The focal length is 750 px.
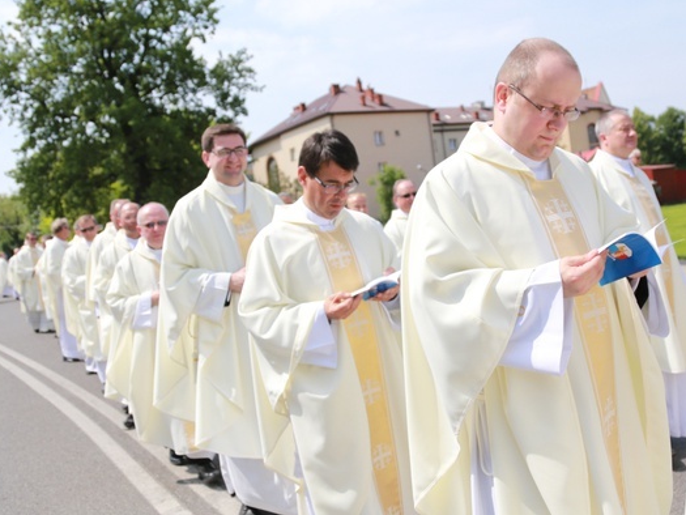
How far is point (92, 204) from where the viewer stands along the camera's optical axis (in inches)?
1312

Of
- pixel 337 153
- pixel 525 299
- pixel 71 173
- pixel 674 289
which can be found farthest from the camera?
pixel 71 173

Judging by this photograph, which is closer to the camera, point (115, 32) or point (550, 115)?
point (550, 115)

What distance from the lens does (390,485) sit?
386cm

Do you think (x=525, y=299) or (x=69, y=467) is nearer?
(x=525, y=299)

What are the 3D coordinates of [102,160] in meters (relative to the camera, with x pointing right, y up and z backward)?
(-10.19, 4.14, -32.08)

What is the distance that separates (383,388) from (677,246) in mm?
16427

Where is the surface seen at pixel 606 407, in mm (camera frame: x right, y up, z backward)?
(994, -563, -2812)

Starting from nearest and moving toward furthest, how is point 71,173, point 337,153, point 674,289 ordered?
point 337,153 < point 674,289 < point 71,173

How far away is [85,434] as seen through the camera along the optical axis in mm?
7876

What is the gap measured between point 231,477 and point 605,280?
3.51 meters

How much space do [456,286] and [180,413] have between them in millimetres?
3860

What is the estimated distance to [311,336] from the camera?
3.70 m

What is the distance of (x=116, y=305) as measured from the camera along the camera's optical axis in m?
7.01

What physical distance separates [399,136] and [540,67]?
59424mm

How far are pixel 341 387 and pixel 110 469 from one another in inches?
140

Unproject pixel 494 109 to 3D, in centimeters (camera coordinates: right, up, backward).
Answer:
(61, 59, -297)

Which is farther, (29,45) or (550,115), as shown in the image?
(29,45)

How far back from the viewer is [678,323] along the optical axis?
572 centimetres

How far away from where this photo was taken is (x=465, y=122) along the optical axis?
6820 cm

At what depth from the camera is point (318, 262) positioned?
12.9 ft

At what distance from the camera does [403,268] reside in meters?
2.98

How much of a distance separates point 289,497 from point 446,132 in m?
64.1
